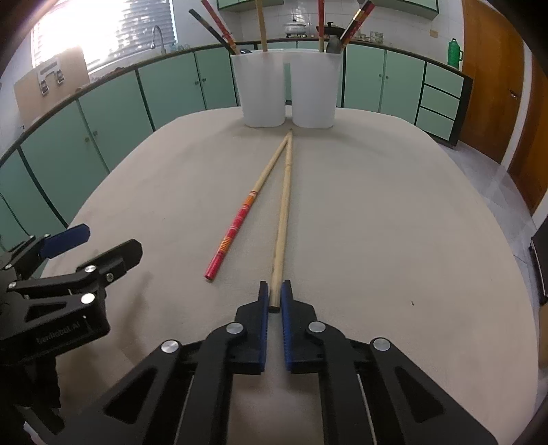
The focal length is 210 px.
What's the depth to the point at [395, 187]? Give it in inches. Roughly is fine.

Looks like 7 inches.

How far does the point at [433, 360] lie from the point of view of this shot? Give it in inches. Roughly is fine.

About 3 inches.

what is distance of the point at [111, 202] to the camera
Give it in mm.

210 millimetres or so.

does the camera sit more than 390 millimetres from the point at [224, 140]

no

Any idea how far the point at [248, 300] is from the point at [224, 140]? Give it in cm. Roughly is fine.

My estimate is 23 centimetres.

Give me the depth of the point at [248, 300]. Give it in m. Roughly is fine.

The point at [248, 300] sits about 0.12 metres away.

